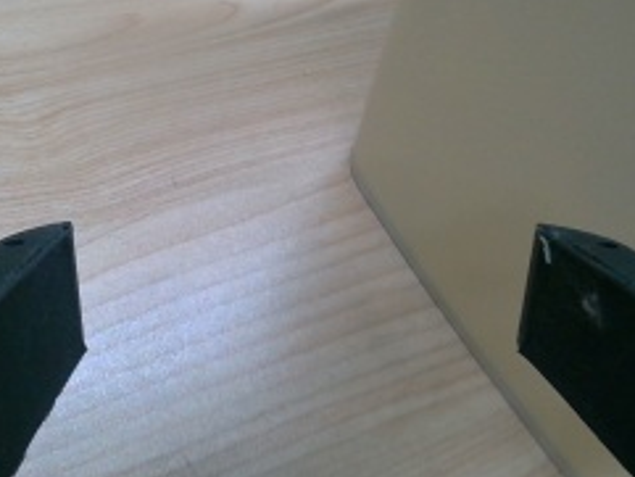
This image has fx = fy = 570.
Guess how far the plain bin wall at <609, 93> is from the lens.
=> Somewhere near 9.4 centimetres.
Which one is more distant from the lens: pixel <209, 183> or pixel <299, 56>?
=> Pixel <299, 56>, by depth.
Where along the depth axis is pixel <64, 127>, counting from the camera?
=> Somewhere near 17.6 centimetres.
For this image, determine the depth of pixel <341, 354>.
=> 15.3 centimetres.
Find the depth of pixel <562, 151>.
=> Pixel <562, 151> sits about 10.4 centimetres away.
What is the distance between the camera and pixel <27, 283>?
=> Estimated at 7.6 centimetres.
Depth of pixel <206, 201> from the viewer?
=> I'd say 17.1 centimetres.
